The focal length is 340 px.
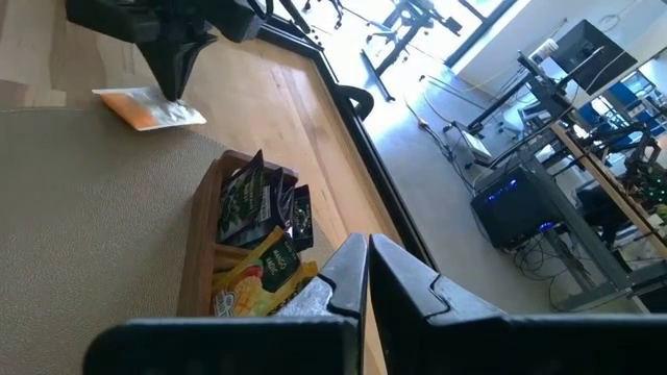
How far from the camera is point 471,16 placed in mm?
4439

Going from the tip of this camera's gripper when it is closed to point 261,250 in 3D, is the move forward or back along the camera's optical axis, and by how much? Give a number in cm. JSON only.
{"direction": "forward", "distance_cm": 13.2}

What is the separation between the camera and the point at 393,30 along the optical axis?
3.761 metres

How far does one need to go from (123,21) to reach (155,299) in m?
0.203

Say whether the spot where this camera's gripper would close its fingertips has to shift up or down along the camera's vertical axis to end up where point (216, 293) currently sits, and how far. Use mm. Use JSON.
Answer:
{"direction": "down", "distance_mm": 54}

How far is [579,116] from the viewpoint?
9.864 ft

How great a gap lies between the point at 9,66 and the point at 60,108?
0.050m

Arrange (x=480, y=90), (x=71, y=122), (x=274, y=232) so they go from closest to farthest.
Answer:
(x=274, y=232) < (x=71, y=122) < (x=480, y=90)

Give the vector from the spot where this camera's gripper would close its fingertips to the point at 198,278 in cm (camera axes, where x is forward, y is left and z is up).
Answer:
(11.3, 10.4, -4.1)

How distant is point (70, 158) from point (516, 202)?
284.1cm

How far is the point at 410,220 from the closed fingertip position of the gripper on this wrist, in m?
0.383

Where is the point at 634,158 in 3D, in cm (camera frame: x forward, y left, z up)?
(250.4, -219.1, 21.7)

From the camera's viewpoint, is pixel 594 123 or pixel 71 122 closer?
pixel 71 122

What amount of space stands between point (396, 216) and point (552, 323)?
0.450 meters

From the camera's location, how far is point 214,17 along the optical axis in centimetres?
30.0

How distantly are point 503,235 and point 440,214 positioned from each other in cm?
61.9

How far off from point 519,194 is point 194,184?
2.769 m

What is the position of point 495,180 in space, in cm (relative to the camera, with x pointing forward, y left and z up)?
(284.8, -130.5, 6.0)

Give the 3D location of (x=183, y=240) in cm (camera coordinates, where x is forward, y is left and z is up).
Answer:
(27.9, 13.0, -4.3)

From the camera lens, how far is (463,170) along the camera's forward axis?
320.4cm

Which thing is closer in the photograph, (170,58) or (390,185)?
(170,58)

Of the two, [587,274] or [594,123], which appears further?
[594,123]

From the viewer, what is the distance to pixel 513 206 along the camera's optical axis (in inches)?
103.70

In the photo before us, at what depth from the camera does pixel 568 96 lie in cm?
283.6

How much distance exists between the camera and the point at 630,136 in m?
2.769

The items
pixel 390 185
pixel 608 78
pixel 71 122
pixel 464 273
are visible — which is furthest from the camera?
pixel 608 78

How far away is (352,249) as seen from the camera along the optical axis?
9.0cm
